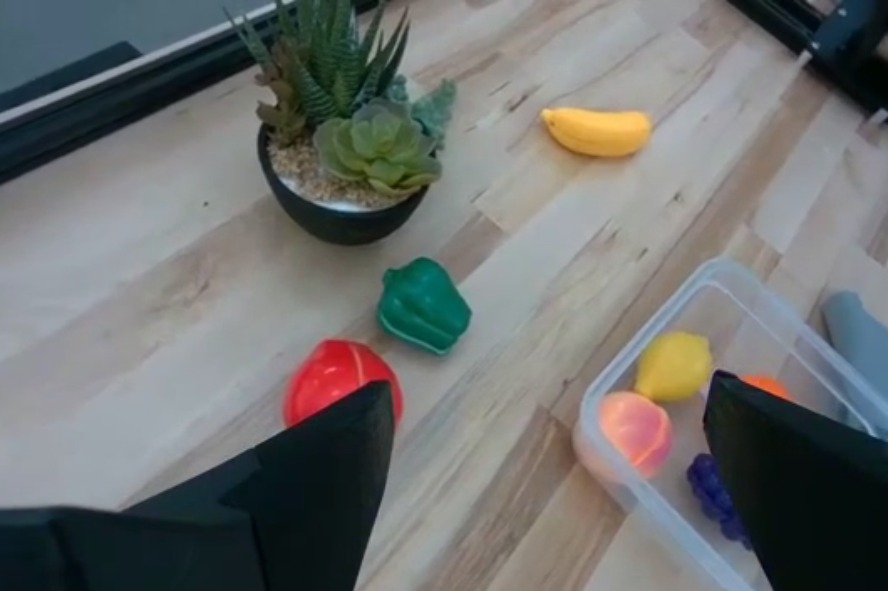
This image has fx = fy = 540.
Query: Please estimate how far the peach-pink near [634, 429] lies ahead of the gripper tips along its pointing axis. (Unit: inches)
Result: 6.6
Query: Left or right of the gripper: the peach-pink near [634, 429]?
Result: right
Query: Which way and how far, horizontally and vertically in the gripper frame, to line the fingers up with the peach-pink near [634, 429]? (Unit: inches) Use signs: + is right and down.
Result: 2.6, 4.5
